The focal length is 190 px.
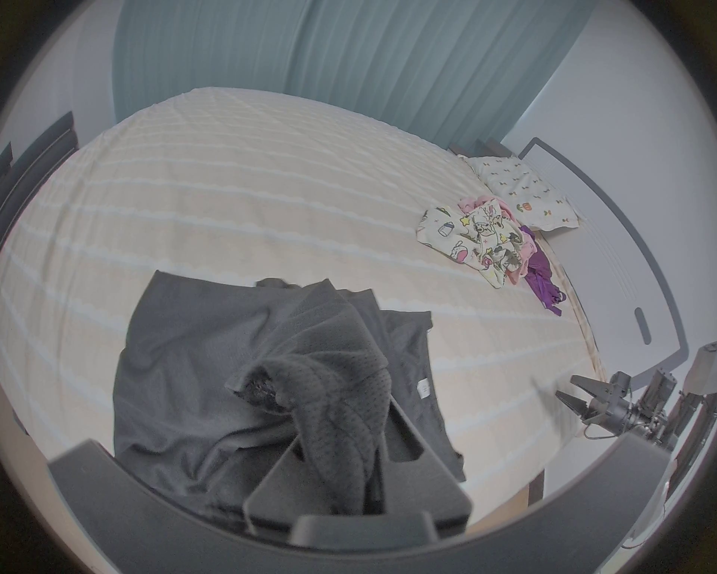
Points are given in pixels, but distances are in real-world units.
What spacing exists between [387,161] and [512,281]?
0.47 metres

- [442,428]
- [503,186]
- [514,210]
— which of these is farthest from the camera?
[503,186]

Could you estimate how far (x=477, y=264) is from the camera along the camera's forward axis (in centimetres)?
35.4

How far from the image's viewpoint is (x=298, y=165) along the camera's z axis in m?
0.34

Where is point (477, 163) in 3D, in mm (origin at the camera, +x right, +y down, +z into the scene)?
(714, -739, 928)

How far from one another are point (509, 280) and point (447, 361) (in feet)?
1.09

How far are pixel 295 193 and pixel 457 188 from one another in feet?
1.92

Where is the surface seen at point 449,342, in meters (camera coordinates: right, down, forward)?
(0.124, 0.075, 0.243)

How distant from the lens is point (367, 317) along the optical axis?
0.21 metres

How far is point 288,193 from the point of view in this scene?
286 millimetres

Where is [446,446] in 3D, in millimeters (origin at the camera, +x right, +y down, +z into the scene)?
(98, 178, 166)

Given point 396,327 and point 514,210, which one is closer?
point 396,327

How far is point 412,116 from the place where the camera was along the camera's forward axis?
1.07m

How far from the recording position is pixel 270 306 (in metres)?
0.16

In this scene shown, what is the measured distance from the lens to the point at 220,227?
8.35 inches

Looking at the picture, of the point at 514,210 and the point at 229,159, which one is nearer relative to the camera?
the point at 229,159

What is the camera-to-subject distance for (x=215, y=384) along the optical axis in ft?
0.40

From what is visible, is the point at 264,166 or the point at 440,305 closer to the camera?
the point at 440,305

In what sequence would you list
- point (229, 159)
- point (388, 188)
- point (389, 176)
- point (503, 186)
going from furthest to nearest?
point (503, 186)
point (389, 176)
point (388, 188)
point (229, 159)

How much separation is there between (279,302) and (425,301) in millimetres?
192

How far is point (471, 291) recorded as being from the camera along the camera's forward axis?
0.32m

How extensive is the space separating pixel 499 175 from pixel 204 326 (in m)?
1.32

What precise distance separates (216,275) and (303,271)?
0.10 metres
